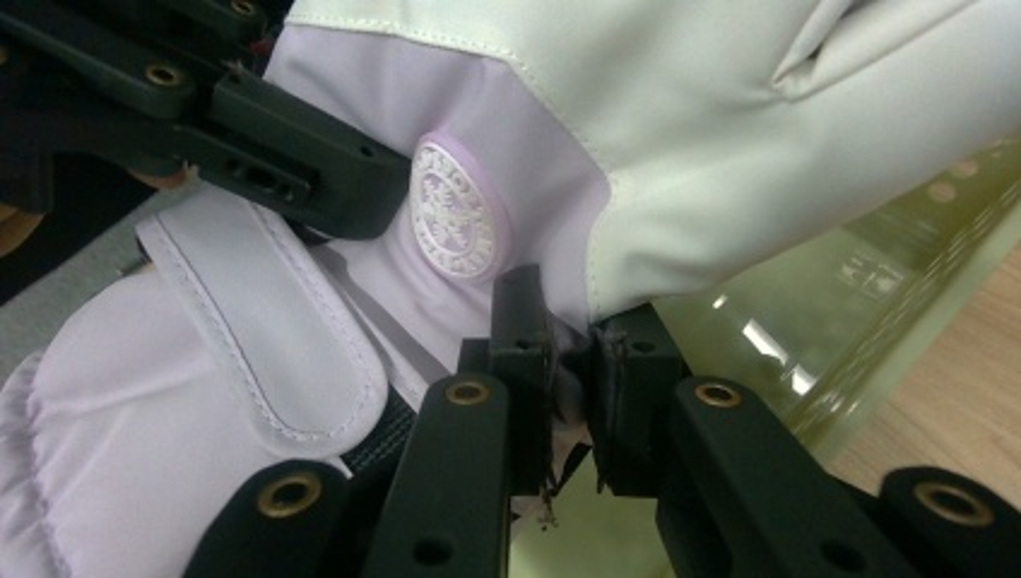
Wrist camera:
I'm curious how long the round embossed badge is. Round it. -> 0.03 meters.
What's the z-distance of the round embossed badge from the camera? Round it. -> 0.09 meters.
